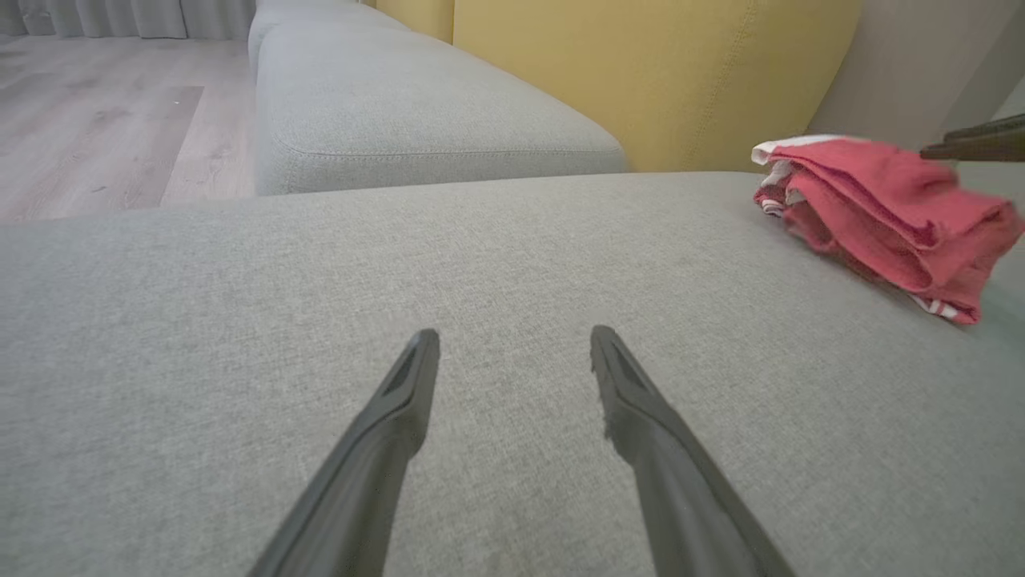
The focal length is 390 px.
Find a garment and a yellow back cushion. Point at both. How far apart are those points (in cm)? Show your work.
Garment: at (874, 207), depth ≈ 26.0 cm
Yellow back cushion: at (641, 73), depth ≈ 67.4 cm
Gap across the image ≈ 34.0 cm
Depth gap = 67.4 − 26.0 = 41.4 cm
Straight-line distance = √(gap across the image² + depth gap²) = √(34.0² + 41.4²) = 53.6 cm
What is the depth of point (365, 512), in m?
0.063
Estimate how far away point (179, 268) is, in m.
0.192
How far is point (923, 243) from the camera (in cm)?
24.7
